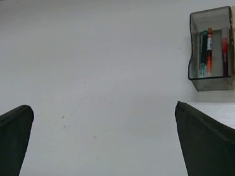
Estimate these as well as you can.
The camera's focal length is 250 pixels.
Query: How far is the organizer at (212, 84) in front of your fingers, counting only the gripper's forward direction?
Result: 216 millimetres.
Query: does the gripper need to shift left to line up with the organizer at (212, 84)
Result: Nope.
